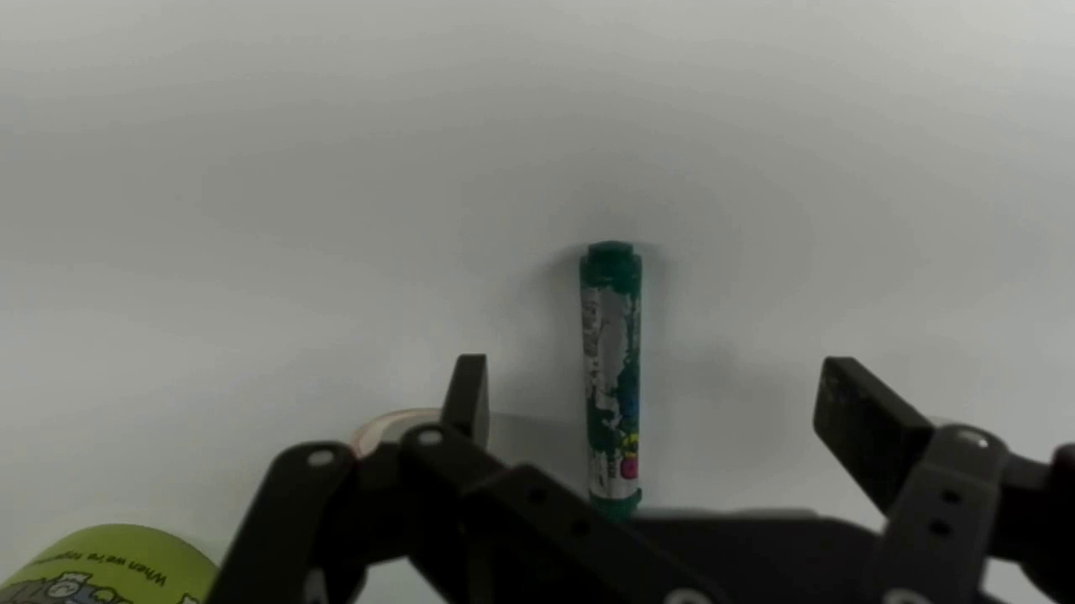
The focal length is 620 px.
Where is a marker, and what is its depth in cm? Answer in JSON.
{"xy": [612, 370], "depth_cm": 19.7}
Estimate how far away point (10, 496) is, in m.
0.225
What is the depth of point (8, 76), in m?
0.187
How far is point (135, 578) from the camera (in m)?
0.209
